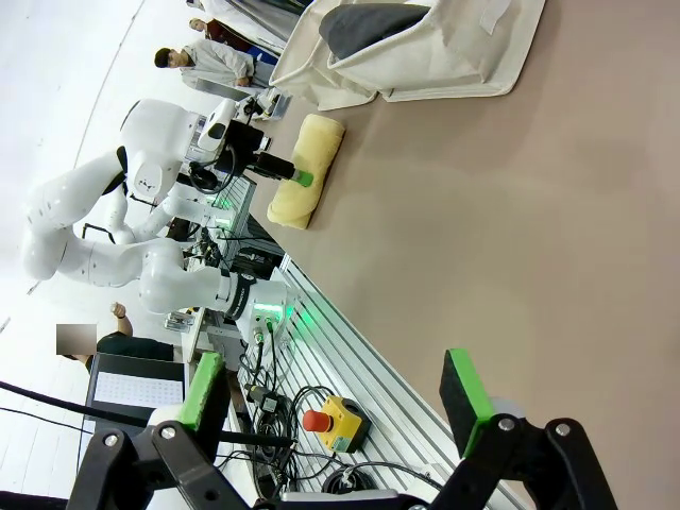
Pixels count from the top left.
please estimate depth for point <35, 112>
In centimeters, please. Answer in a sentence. Point <35, 112> lies at roughly 352.9 centimeters from the camera.
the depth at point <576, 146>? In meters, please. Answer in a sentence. The distance between the lens and point <576, 146> is 0.280 meters.
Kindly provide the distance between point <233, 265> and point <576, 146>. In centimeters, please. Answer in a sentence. Measured in 3D, the distance from point <233, 265> to point <576, 146> is 195.8 centimeters.
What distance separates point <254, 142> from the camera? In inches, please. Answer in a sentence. The estimated depth of point <254, 142> from the camera is 25.0 inches.
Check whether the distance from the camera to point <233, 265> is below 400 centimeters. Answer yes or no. Yes
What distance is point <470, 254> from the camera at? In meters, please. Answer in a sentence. From the viewpoint of this photo, point <470, 254> is 0.362 meters away.
